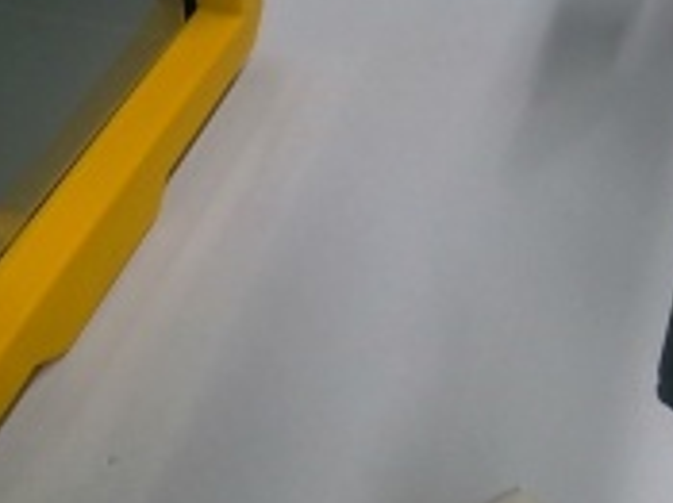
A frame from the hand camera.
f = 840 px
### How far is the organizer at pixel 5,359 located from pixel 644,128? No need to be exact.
181 mm.

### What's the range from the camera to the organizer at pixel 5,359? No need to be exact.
172 mm.

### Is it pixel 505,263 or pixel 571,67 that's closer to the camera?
Pixel 505,263.

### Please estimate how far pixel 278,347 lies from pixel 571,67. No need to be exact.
130 mm.

